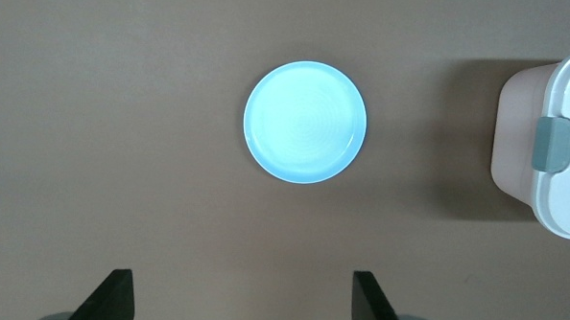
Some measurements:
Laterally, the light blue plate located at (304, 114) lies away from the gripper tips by 6.9 cm right.
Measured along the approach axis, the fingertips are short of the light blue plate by 42.2 cm.
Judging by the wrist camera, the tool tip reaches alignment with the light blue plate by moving up.
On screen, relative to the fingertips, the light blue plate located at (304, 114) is higher.
